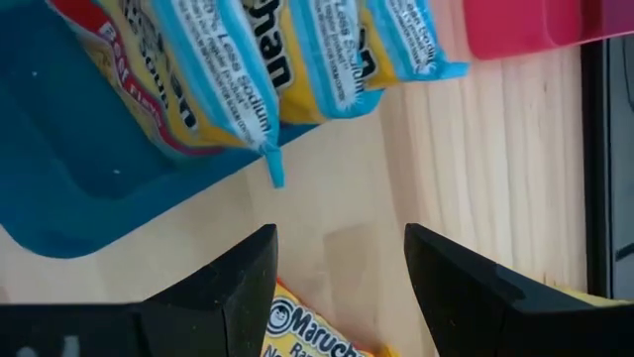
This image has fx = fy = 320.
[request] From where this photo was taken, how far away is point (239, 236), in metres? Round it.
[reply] About 0.21 m from the camera.
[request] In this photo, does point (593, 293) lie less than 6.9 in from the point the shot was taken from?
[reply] no
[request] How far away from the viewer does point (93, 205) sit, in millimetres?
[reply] Depth: 176 mm.
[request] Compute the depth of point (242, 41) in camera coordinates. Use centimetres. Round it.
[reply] 10 cm from the camera.
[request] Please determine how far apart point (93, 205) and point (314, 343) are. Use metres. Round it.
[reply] 0.16 m or so.
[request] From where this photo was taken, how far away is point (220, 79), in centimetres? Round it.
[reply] Its depth is about 10 cm.
